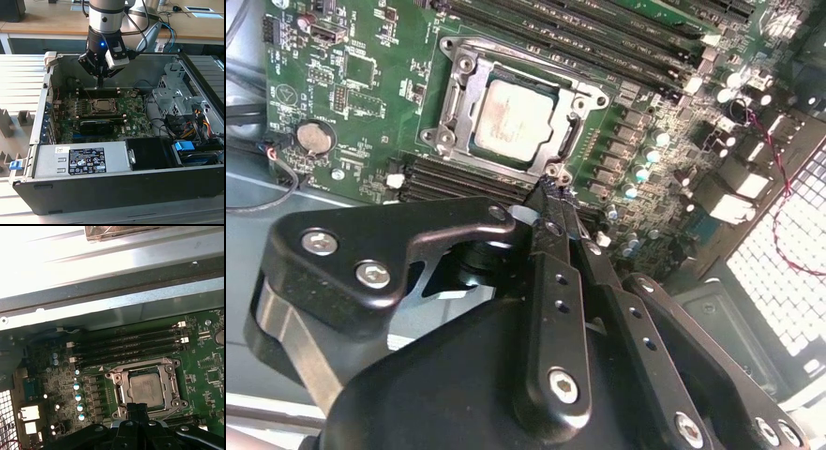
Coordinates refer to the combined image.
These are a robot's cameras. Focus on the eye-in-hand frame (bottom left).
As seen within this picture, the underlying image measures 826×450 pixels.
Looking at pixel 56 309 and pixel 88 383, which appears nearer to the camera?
pixel 56 309

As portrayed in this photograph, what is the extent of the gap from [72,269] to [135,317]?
5.74 inches

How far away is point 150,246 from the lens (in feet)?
0.920

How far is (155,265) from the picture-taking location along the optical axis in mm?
278

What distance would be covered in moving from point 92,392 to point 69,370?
0.044 metres

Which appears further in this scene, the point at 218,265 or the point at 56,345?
the point at 56,345

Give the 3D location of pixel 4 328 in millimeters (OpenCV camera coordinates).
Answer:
(-64, -6, 115)

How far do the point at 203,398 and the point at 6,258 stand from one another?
0.365m

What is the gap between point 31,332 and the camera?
0.664ft

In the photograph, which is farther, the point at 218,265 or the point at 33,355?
the point at 33,355

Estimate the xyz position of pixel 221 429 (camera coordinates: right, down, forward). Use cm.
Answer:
(14.6, 12.2, 23.4)

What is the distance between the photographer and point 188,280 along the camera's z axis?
4.08 inches

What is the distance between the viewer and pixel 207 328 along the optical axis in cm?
24.2

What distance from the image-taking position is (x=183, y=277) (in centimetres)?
10.4

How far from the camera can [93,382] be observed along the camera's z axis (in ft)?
0.819

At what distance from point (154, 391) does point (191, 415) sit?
0.060 metres

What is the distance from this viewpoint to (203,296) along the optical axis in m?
0.166

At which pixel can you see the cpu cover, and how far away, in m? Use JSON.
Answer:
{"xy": [172, 384], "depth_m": 0.238}
